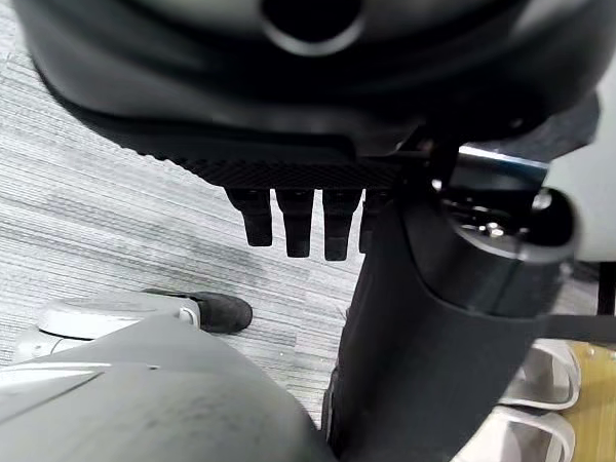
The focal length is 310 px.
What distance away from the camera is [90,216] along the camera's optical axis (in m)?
0.511

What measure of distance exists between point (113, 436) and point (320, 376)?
57.9 centimetres

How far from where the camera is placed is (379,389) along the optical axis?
6.7 centimetres

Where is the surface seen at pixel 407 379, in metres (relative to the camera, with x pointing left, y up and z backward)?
(-0.021, -0.031, -0.062)

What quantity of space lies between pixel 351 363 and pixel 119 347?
0.415ft

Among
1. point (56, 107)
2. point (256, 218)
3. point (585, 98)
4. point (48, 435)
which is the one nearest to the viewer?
point (585, 98)

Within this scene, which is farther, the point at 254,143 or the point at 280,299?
the point at 280,299

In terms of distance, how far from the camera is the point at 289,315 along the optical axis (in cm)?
58.3

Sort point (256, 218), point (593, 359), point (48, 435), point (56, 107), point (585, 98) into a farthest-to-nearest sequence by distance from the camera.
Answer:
point (56, 107)
point (593, 359)
point (256, 218)
point (48, 435)
point (585, 98)

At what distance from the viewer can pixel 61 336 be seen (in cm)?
25.1

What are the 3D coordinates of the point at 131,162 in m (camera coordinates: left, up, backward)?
(0.285, 0.110, -0.532)

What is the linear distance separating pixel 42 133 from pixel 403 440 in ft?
2.093

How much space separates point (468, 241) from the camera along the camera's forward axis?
46 mm

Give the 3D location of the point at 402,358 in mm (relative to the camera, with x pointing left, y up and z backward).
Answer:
(-19, -26, -61)

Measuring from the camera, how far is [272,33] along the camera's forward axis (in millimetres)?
45

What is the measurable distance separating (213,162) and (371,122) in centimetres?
4.0

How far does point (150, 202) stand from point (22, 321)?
0.821 feet

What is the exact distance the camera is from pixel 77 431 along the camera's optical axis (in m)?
0.072

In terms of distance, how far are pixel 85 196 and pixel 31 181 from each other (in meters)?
0.073

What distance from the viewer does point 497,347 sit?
0.053 meters

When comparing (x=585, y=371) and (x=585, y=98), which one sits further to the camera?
(x=585, y=371)

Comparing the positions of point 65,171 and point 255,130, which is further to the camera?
point 65,171

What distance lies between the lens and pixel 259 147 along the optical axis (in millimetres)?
62
